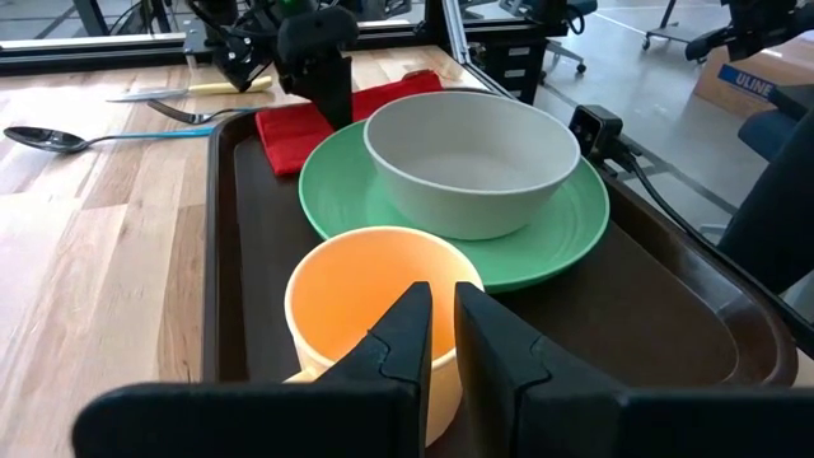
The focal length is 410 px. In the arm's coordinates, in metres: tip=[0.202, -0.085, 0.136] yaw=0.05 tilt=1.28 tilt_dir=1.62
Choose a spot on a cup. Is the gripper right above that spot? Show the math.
Cup: at (369, 305)
Going straight down, the gripper lands: below the image
Gap right in the image ≈ -0.031 m
Gap up in the image ≈ 0.084 m
Image right, in the arm's axes = (cos(yaw), sin(yaw)) = (cos(0.05), sin(0.05)) = (0.999, 0.050)
Image up, in the arm's axes = (-sin(yaw), cos(yaw)) = (-0.050, 0.999)
Move = gap right × image right + gap up × image up = -0.031 × (0.999, 0.050) + 0.084 × (-0.050, 0.999) = (-0.035, 0.082) m
Target = tip + move = (0.202, -0.085) + (-0.035, 0.082) = (0.167, -0.003) m
Distance to move = √((-0.035)² + 0.082²) = 0.089 m
Lined up (within 0.02 m)? 0.089 ≥ 0.02, so no
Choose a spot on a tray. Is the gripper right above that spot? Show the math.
Tray: at (636, 299)
Going straight down, the gripper lands: below the image
Gap right in the image ≈ 0.160 m
Gap up in the image ≈ 0.137 m
Image right, in the arm's axes = (cos(yaw), sin(yaw)) = (cos(0.05), sin(0.05)) = (0.999, 0.050)
Image up, in the arm's axes = (-sin(yaw), cos(yaw)) = (-0.050, 0.999)
Move = gap right × image right + gap up × image up = 0.160 × (0.999, 0.050) + 0.137 × (-0.050, 0.999) = (0.153, 0.145) m
Target = tip + move = (0.202, -0.085) + (0.153, 0.145) = (0.355, 0.060) m
Distance to move = √(0.153² + 0.145²) = 0.211 m
Lined up (within 0.02 m)? 0.211 ≥ 0.02, so no
